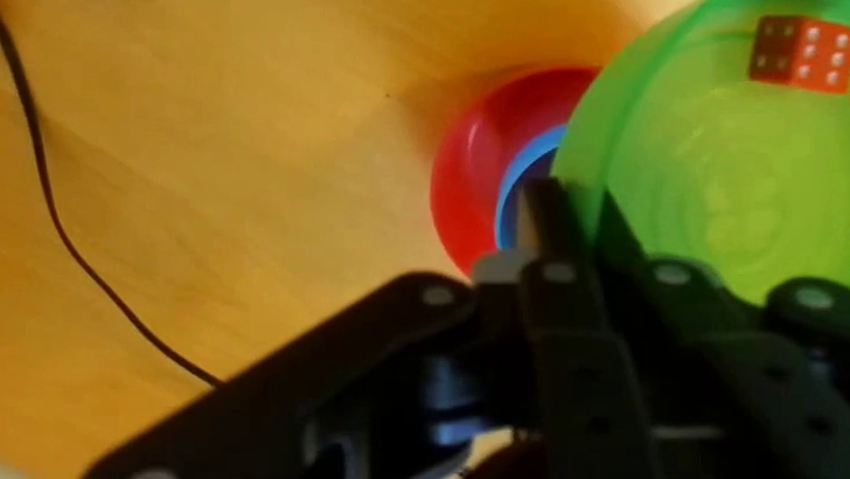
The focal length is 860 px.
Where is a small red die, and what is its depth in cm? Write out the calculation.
Location: (801, 47)
Edge pixels: (798, 86), (810, 17)
Span in pixels = sqrt((810 - 798)^2 + (86 - 17)^2) = 70 px
Actual span ≈ 1.6 cm
Depth = focal length * actual span / span in pixels = 860 * 1.6 / 70 = 19.7 cm
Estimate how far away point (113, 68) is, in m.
0.416
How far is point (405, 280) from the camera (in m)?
0.121
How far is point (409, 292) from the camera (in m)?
0.119
